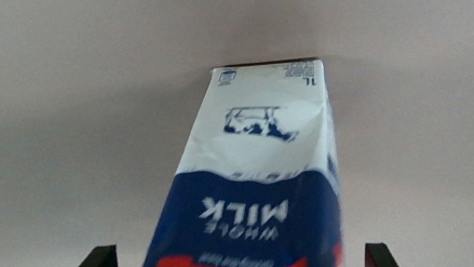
Is the gap between the fingertips and the milk near (257, 207) smaller than 0.04 m? yep
